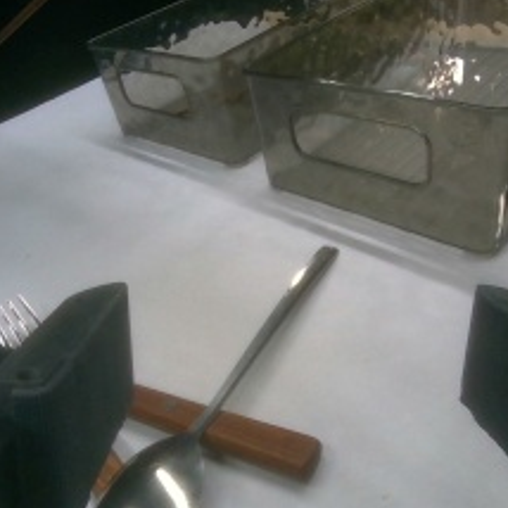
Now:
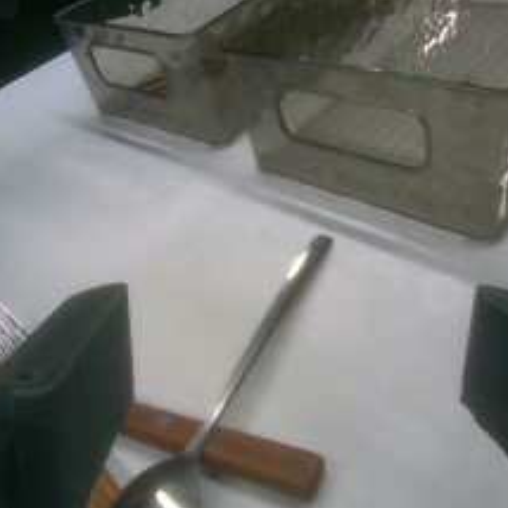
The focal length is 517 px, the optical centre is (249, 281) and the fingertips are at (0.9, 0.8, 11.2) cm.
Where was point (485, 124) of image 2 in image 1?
[483, 142]
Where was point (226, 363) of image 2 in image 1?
[231, 357]
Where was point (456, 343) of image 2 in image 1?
[455, 345]
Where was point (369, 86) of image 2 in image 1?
[376, 106]
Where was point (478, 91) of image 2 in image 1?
[477, 109]
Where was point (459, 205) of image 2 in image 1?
[459, 221]
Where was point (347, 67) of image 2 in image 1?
[357, 89]
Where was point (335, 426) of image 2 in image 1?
[333, 414]
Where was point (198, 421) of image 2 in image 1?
[202, 405]
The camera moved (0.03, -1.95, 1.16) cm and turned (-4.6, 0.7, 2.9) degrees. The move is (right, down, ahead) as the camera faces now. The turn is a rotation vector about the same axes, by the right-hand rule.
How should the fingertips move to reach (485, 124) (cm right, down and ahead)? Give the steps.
Same point in image 1: (483, 142)
Lens distortion: small
Without the rotation = (483, 142) rotated by (4.6, -0.7, -2.9) degrees = (473, 85)
Shift in y = 85 - 124 = -39 px
Pixels from centre = 85 - 281 = -196 px
Depth = (focal length × move down - pixels from centre × move ahead) / shift = (517 × (-1.95) - (-196) × 1.16) / (-39) = (-1008.15 - (-227.36)) / (-39) = -780.79 / (-39) = 20.0 cm
Right of the camera = (x - centre x) × depth / focal length = (485 - 249) × 20.0 / 517 = 9.1 cm
Down from the camera = (y - centre y) × depth / focal length = (124 - 281) × 20.0 / 517 = -6.1 cm
Offset = (right, down, depth) - fingertips = (9.1, -6.1, 20.0) - (0.9, 0.8, 11.2) = (8.2, -6.9, 8.8) cm
Would the fingertips close on that exact spot? no
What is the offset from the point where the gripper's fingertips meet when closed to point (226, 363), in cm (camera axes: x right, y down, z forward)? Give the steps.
Same point in image 1: (231, 357)
Lens distortion: small
Without the rotation = (231, 357) rotated by (4.6, -0.7, -2.9) degrees = (228, 316)
Shift in y = 316 - 363 = -47 px
Pixels from centre = 316 - 281 = 35 px
Depth = (focal length × move down - pixels from centre × move ahead) / shift = (517 × (-1.95) - 35 × 1.16) / (-47) = (-1008.15 - 40.6) / (-47) = -1048.75 / (-47) = 22.3 cm
Right of the camera = (x - centre x) × depth / focal length = (226 - 249) × 22.3 / 517 = -1.0 cm
Down from the camera = (y - centre y) × depth / focal length = (363 - 281) × 22.3 / 517 = 3.5 cm
Offset = (right, down, depth) - fingertips = (-1.0, 3.5, 22.3) - (0.9, 0.8, 11.2) = (-1.9, 2.7, 11.1) cm
Would the fingertips close on that exact spot? no
